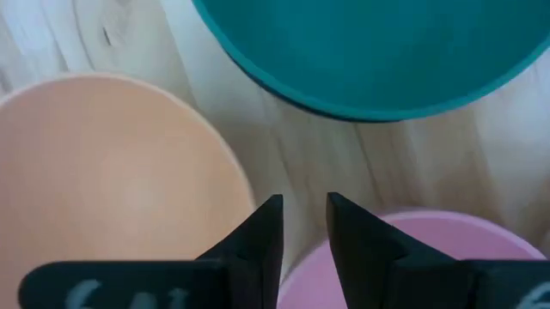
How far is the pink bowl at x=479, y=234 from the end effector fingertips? 8.5 cm
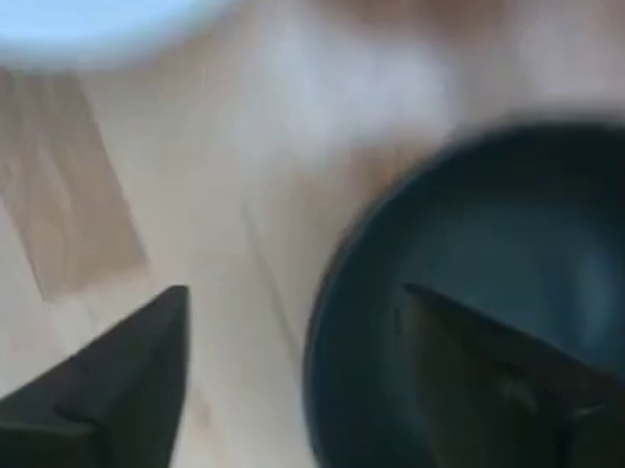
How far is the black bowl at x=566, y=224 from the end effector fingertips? 16.8 cm
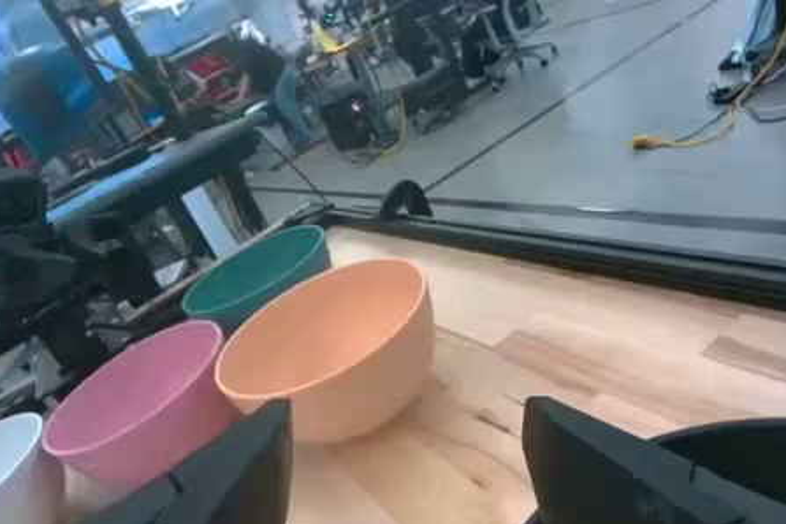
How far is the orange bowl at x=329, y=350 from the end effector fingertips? 33.1 cm
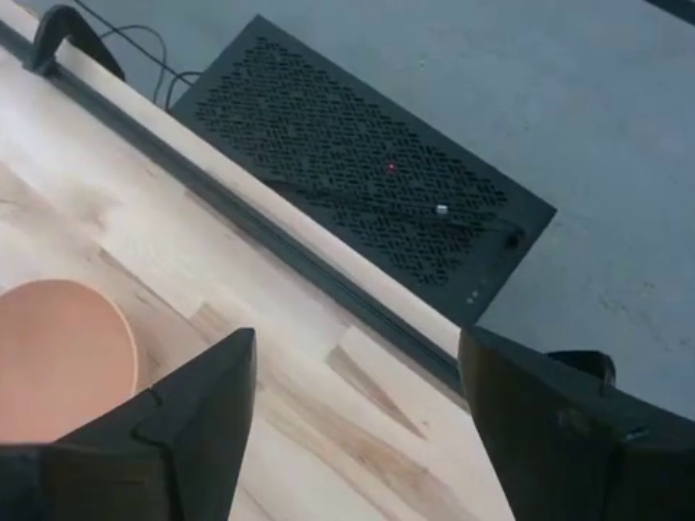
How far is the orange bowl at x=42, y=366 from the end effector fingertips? 41.2 cm
